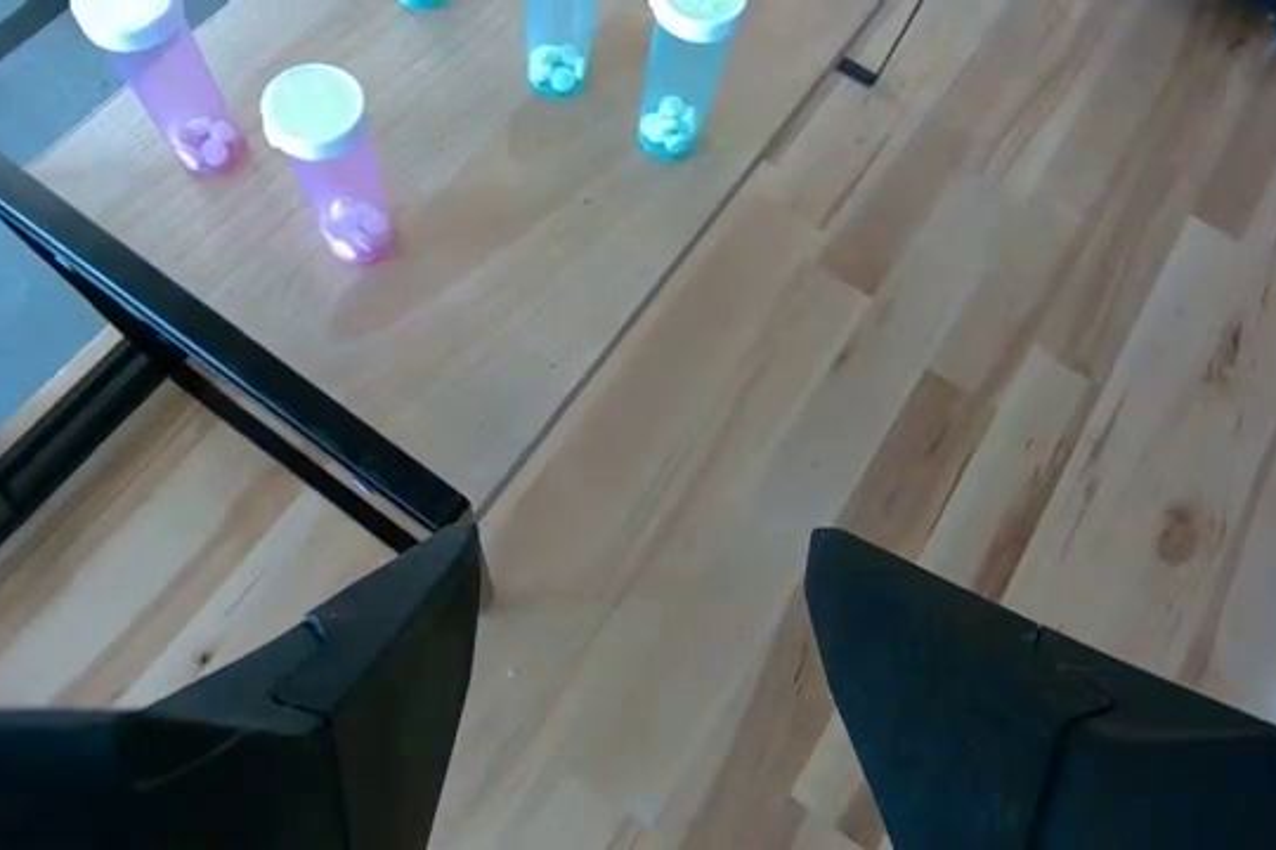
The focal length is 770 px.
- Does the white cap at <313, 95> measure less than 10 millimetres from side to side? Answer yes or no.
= no
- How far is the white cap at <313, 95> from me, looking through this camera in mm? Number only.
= 197
